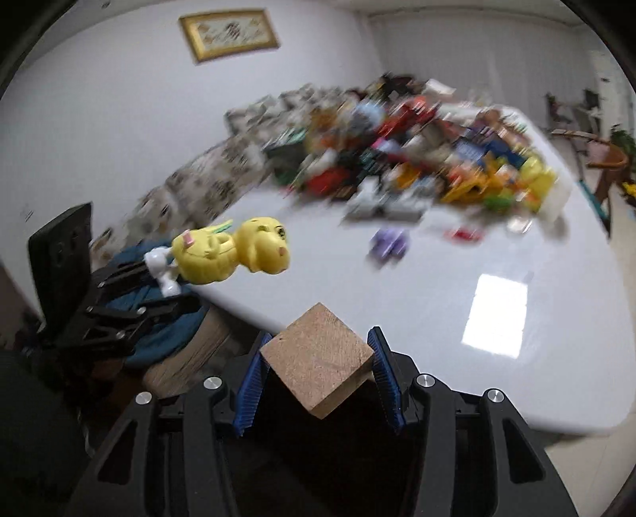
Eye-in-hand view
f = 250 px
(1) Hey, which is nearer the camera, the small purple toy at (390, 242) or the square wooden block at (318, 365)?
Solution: The square wooden block
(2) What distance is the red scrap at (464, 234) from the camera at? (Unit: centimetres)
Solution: 27 centimetres
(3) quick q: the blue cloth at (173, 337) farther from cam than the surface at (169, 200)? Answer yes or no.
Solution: No
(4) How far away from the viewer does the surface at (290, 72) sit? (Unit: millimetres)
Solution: 1843 millimetres
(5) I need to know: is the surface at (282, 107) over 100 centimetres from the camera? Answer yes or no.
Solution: Yes
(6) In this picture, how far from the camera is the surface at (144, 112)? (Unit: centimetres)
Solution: 103 centimetres
